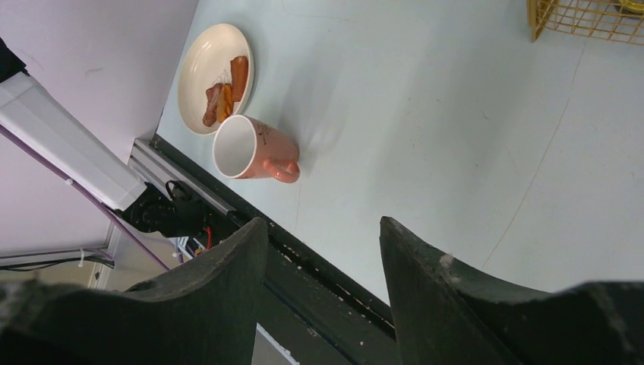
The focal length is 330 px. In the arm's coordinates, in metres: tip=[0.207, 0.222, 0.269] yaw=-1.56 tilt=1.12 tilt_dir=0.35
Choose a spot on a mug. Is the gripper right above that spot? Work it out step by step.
Mug: at (256, 153)
Where the gripper would land: (456, 224)
Offset right in the picture: about -0.200 m
Offset up in the picture: about 0.084 m
Picture right, in the arm's axes = (cos(yaw), sin(yaw)) = (cos(-1.56), sin(-1.56)) = (0.011, -1.000)
Picture up, in the arm's axes = (-sin(yaw), cos(yaw)) = (1.000, 0.011)
Move = offset right * picture right + offset up * picture up = -0.200 * (0.011, -1.000) + 0.084 * (1.000, 0.011) = (0.082, 0.201) m
New position = tip + move = (0.207, 0.222) + (0.082, 0.201) = (0.289, 0.423) m
Distance to move = sqrt(0.082^2 + 0.201^2) = 0.217 m
Lined up (within 0.02 m)? 0.217 >= 0.02, so no
